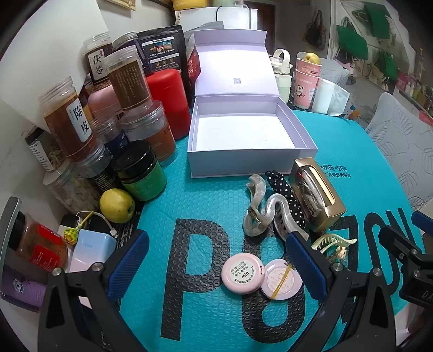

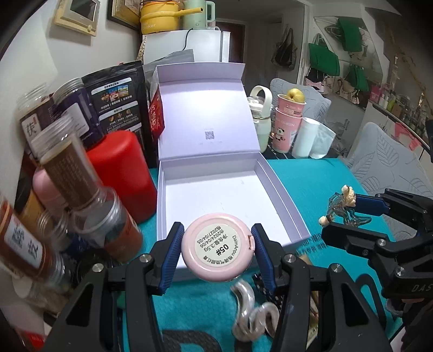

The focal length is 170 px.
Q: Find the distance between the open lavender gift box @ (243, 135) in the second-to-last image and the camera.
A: 35.4 cm
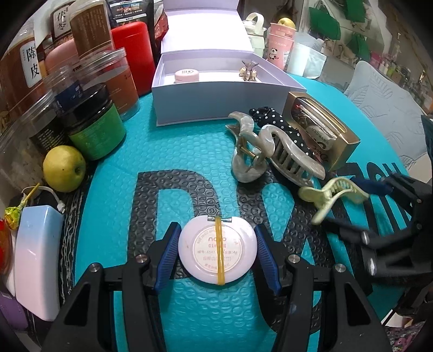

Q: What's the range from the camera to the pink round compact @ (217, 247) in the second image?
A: 9.9 cm
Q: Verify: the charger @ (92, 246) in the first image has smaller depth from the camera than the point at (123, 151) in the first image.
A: yes
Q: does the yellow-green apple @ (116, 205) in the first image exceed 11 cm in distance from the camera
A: yes
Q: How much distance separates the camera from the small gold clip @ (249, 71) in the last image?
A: 30.1 cm
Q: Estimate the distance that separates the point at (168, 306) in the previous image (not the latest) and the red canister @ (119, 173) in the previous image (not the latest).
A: 20.6 cm
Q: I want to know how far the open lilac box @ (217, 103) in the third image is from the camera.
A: 19.7 cm
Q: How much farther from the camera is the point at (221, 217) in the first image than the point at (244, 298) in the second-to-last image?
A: 6.3 cm
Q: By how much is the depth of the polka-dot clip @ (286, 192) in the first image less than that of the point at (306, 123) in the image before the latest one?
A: 19.0 cm
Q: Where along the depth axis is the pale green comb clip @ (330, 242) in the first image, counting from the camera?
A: 18.2 cm
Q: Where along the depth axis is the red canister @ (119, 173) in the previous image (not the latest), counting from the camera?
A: 21.1 cm
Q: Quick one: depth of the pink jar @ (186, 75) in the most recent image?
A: 26.3 cm
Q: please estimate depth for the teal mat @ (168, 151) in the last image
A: 17.9 cm
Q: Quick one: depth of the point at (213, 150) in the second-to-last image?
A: 34.6 cm
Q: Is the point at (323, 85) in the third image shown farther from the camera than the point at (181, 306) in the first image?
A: yes
